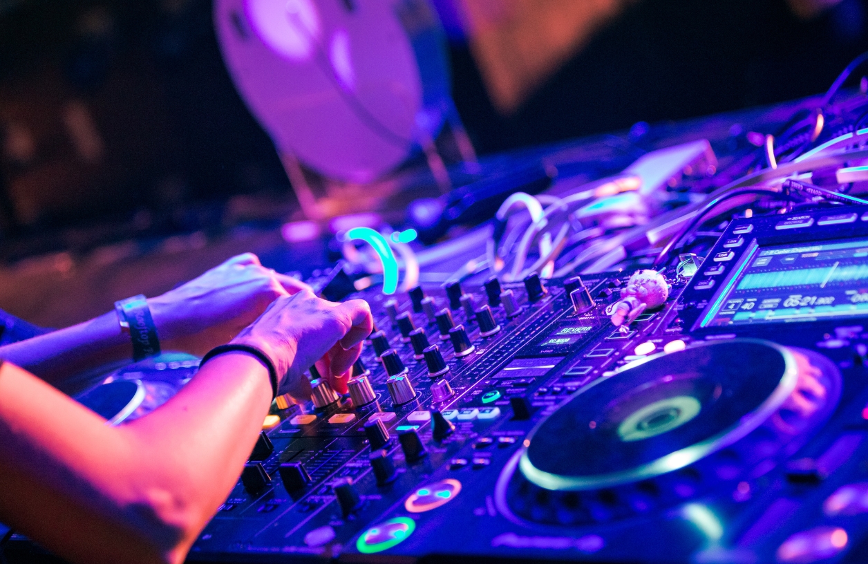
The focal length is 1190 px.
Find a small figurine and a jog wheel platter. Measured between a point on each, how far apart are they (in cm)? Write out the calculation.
Small figurine: pixel (639, 298), depth ≈ 79.7 cm
Jog wheel platter: pixel (670, 430), depth ≈ 62.1 cm
Difference across the image ≈ 6.9 cm
Depth difference = 79.7 - 62.1 = 17.6 cm
Straight-line distance = √(difference across the image² + depth difference²) = √(6.9² + 17.6²) = 18.9 cm
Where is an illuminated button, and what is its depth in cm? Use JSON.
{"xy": [813, 545], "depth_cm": 53.8}
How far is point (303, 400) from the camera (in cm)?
93.3
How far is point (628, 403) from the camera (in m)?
0.668
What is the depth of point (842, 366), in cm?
63.3
